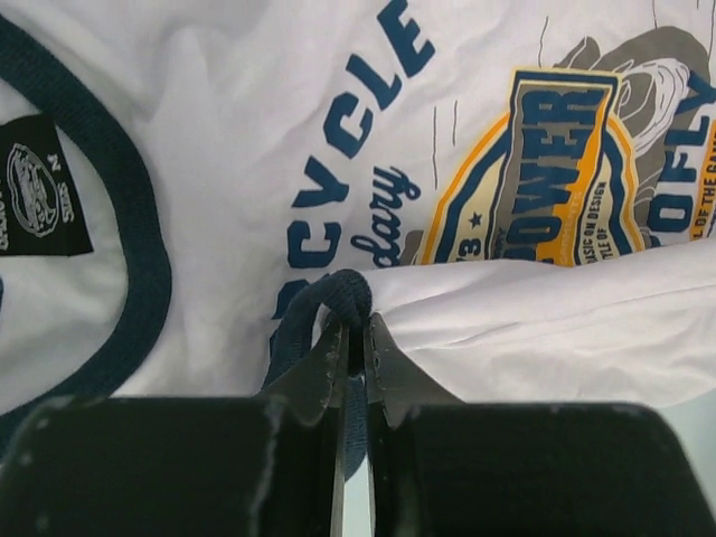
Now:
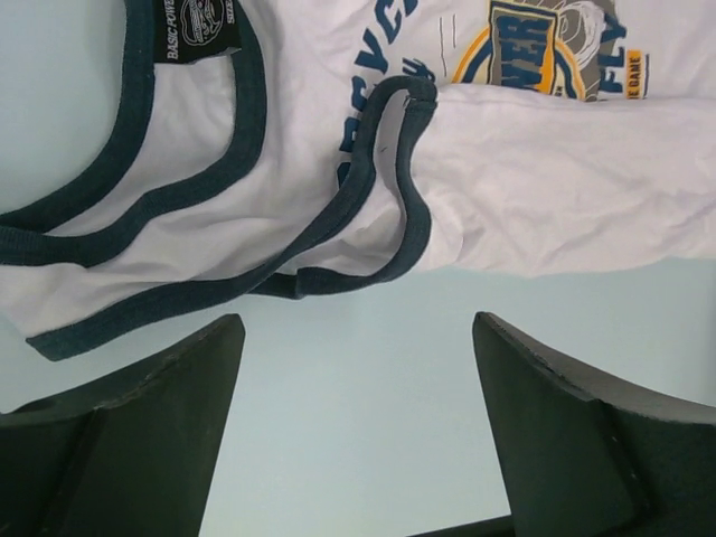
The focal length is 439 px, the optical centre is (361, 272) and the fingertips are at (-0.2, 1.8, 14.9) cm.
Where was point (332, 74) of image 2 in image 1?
[256, 231]
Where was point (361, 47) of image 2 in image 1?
[302, 185]
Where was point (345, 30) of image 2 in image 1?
[277, 161]
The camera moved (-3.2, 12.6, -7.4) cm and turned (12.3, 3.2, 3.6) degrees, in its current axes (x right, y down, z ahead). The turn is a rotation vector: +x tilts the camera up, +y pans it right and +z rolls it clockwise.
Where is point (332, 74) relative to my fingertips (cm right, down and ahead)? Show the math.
In image 1: (256, 231)
Lens distortion: small
Without the rotation = (256, 231) rotated by (-12.3, -3.2, -3.6) degrees = (230, 333)
Parallax in y = 333 − 74 = 259 px
Pixels from centre = 333 − 272 = 61 px
Depth = (focal length × move down − pixels from centre × move ahead) / parallax = (439 × 12.6 − 61 × (-7.4)) / 259 = (5531.4 − (-451.4)) / 259 = 5982.8 / 259 = 23.1 cm
Right of the camera = (x − centre x) × depth / focal length = (332 − 361) × 23.1 / 439 = -1.5 cm
Down from the camera = (y − centre y) × depth / focal length = (74 − 272) × 23.1 / 439 = -10.4 cm
From the fingertips = (right, down, depth) − fingertips = (-1.5, -10.4, 23.1) − (-0.2, 1.8, 14.9) = (-1.3, -12.2, 8.2) cm
Between the fingers? no
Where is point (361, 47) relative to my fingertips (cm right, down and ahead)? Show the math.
In image 1: (302, 185)
Lens distortion: small
Without the rotation = (302, 185) rotated by (-12.3, -3.2, -3.6) degrees = (276, 285)
Parallax in y = 285 − 47 = 238 px
Pixels from centre = 285 − 272 = 13 px
Depth = (focal length × move down − pixels from centre × move ahead) / parallax = (439 × 12.6 − 13 × (-7.4)) / 238 = (5531.4 − (-96.2)) / 238 = 5627.6 / 238 = 23.6 cm
Right of the camera = (x − centre x) × depth / focal length = (361 − 361) × 23.6 / 439 = 0.0 cm
Down from the camera = (y − centre y) × depth / focal length = (47 − 272) × 23.6 / 439 = -12.1 cm
From the fingertips = (right, down, depth) − fingertips = (0.0, -12.1, 23.6) − (-0.2, 1.8, 14.9) = (0.2, -13.9, 8.7) cm
Between the fingers? no
